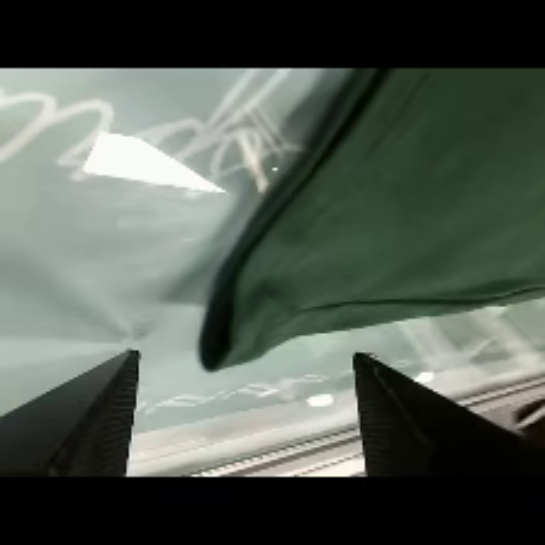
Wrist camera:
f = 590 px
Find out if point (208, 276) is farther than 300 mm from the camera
Nope.
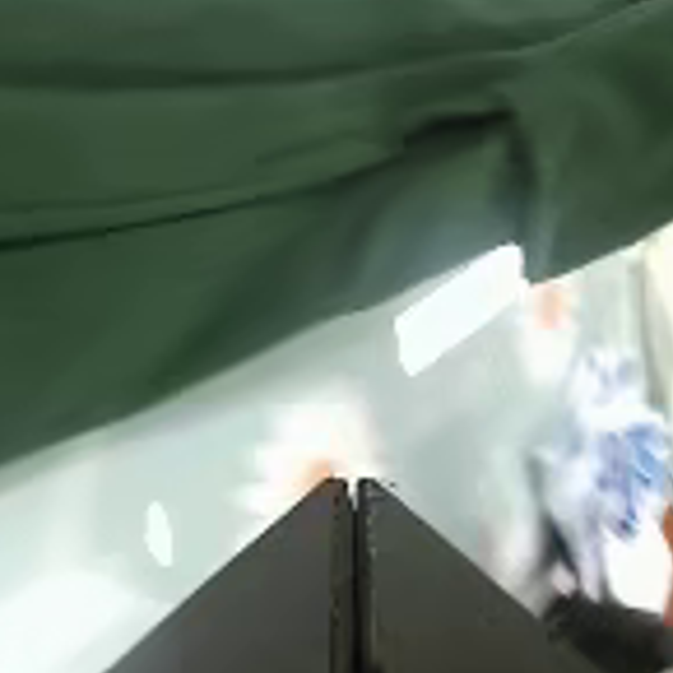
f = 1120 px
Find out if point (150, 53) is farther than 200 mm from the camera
Yep.
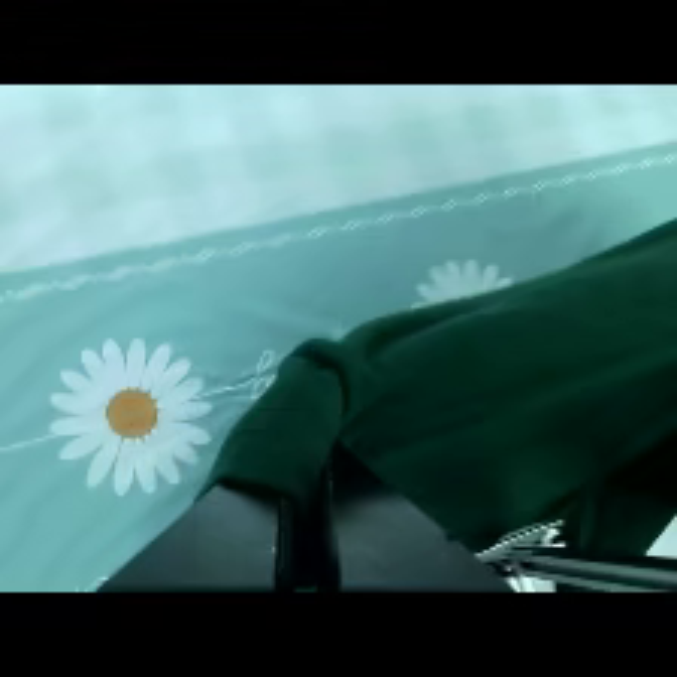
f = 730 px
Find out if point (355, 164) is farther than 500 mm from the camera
Yep.
